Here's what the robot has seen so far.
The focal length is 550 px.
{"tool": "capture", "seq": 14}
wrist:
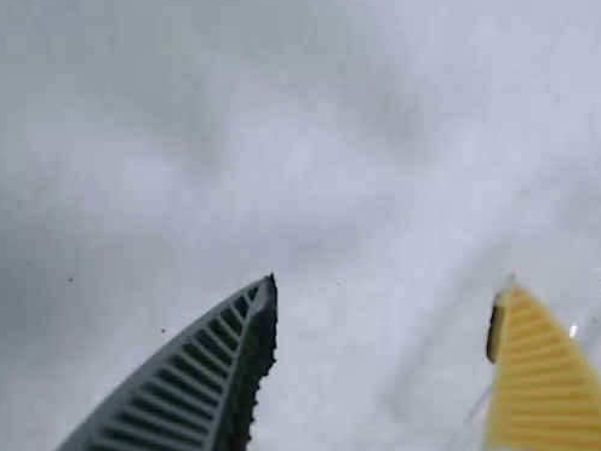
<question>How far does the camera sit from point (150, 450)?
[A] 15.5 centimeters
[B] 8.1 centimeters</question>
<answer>B</answer>
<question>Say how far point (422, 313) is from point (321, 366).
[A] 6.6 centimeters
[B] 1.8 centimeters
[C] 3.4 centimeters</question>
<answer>C</answer>
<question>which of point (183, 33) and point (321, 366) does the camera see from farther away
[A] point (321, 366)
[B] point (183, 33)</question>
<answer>A</answer>
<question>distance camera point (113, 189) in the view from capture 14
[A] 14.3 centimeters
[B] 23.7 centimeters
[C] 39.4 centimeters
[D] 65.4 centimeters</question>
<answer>A</answer>
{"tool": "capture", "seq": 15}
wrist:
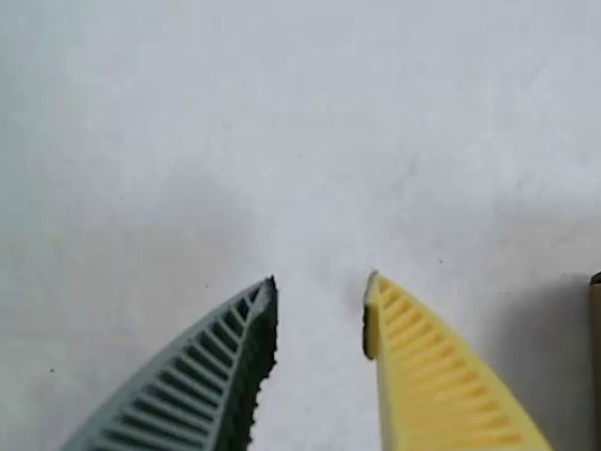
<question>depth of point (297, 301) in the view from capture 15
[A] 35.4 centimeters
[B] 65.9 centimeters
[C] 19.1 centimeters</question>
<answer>C</answer>
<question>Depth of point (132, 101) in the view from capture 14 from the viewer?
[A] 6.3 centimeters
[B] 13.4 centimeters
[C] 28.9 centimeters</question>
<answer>B</answer>
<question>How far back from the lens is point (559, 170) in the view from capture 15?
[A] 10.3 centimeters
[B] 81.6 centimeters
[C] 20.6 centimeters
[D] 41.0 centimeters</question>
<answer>C</answer>
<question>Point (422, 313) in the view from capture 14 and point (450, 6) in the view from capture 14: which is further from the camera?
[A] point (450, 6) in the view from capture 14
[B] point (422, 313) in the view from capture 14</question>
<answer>B</answer>
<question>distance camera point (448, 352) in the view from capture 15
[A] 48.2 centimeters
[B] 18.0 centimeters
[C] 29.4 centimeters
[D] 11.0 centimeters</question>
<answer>D</answer>
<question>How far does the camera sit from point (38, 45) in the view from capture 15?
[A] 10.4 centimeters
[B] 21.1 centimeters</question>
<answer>B</answer>
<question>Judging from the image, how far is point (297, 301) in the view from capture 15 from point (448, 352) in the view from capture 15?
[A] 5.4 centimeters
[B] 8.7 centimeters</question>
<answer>B</answer>
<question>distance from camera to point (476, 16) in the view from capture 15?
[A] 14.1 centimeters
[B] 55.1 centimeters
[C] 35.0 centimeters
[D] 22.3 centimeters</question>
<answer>D</answer>
